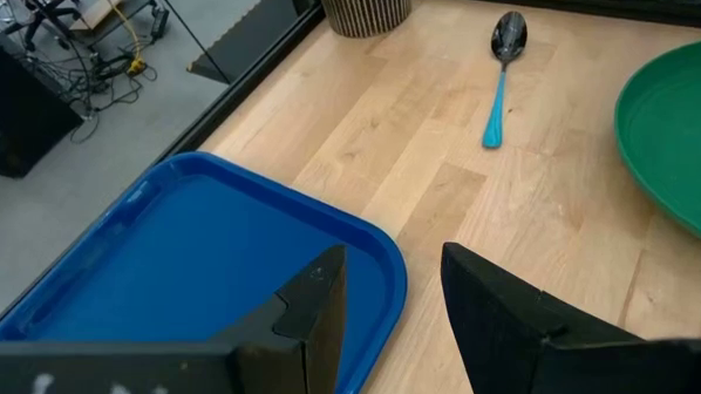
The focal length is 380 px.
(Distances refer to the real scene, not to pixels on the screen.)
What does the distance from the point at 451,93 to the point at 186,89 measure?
2.13 m

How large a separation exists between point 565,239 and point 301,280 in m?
0.32

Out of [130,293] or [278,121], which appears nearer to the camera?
[130,293]

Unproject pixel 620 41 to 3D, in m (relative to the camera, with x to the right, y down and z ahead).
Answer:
(0.324, -0.187, 0.445)

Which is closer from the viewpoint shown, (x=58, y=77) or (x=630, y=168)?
(x=630, y=168)

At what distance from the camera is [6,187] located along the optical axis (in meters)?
2.12

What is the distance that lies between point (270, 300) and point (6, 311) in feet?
1.64

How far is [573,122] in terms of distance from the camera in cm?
39.7

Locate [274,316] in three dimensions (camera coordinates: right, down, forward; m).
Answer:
(-0.013, 0.021, 0.066)

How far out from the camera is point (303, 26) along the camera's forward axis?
0.60m

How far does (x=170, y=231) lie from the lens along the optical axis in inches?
17.49

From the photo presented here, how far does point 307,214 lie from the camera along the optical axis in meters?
0.40

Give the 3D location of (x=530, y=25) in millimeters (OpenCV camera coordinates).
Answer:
(240, -229, 498)

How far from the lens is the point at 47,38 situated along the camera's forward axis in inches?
111.82

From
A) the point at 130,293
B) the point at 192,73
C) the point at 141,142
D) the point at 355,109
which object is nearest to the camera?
the point at 130,293

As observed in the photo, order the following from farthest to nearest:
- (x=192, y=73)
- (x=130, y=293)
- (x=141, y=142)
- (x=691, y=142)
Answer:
(x=192, y=73) → (x=141, y=142) → (x=130, y=293) → (x=691, y=142)

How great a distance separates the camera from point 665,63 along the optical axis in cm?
36.9

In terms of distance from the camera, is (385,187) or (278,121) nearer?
(385,187)

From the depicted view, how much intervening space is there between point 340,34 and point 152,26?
8.821 ft

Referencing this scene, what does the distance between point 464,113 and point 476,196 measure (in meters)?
0.12

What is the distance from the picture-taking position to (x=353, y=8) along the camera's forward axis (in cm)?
53.1

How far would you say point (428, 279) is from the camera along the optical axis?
340 millimetres

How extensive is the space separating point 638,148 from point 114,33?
10.502 feet
